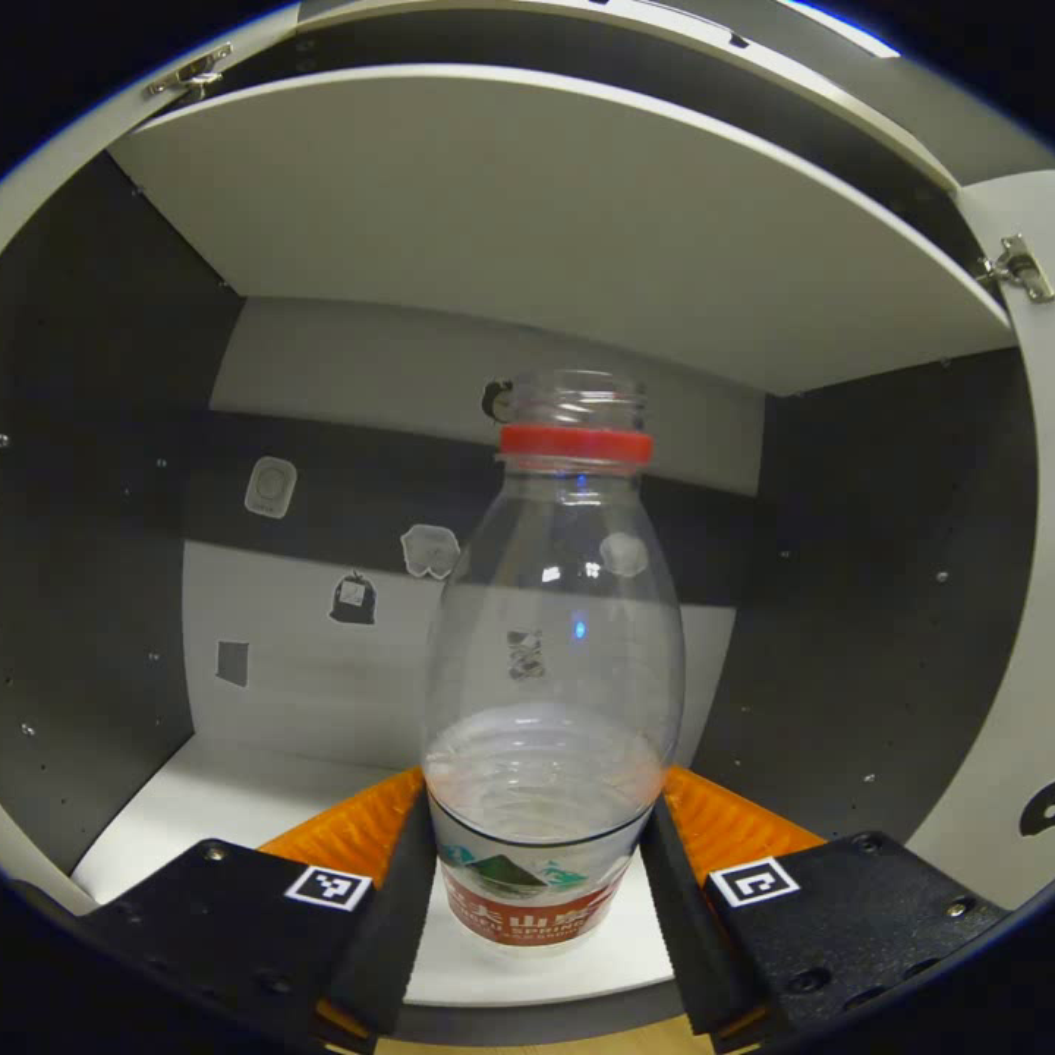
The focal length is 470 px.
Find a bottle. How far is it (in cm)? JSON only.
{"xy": [559, 635], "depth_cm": 8.4}
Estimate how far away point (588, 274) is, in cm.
24.4
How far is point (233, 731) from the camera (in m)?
0.319
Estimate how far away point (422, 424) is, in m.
0.335
